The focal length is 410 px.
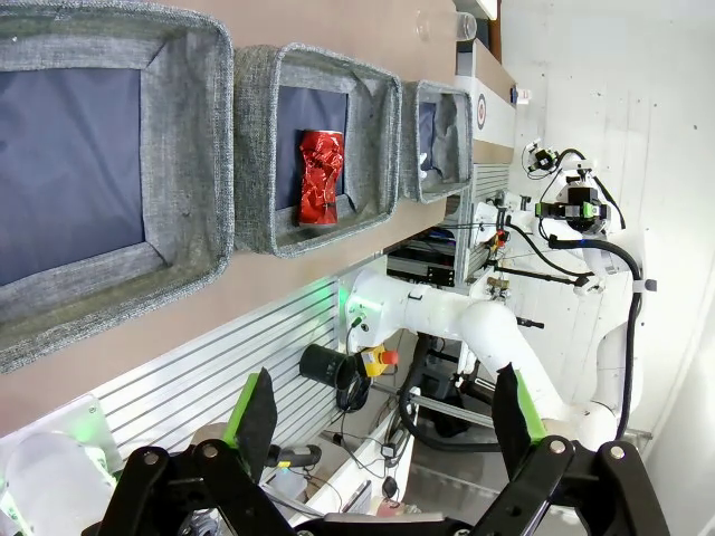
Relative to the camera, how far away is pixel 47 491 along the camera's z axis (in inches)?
12.03

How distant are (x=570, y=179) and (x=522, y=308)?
292.7 cm

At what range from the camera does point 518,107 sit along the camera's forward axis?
2997 millimetres

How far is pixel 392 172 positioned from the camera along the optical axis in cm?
60.3

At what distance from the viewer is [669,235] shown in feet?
8.55

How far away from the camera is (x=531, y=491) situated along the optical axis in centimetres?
7.5

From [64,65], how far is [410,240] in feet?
7.48

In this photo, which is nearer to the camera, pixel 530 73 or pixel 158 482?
pixel 158 482

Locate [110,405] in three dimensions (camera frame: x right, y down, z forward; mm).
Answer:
(-350, 183, 467)

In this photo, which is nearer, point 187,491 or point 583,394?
point 187,491

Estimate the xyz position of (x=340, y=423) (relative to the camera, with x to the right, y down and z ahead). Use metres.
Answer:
(-0.064, 0.444, 1.150)

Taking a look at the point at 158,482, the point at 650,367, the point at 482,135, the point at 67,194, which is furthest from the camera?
the point at 650,367

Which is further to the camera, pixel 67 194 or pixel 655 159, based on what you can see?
pixel 655 159

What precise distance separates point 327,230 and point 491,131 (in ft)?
6.25

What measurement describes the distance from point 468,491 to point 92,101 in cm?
326.1

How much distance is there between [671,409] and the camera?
2819 millimetres

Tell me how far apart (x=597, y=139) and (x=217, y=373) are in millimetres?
3230

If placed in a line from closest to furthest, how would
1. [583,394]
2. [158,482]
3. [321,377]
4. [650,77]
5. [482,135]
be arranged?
[158,482] < [321,377] < [482,135] < [650,77] < [583,394]

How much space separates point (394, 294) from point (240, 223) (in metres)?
0.59

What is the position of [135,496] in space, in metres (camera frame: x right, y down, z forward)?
(-0.053, 0.052, 0.074)

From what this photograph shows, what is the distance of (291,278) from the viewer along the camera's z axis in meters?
0.56

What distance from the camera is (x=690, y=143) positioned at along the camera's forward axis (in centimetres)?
231.6

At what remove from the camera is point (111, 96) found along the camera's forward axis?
10.69 inches
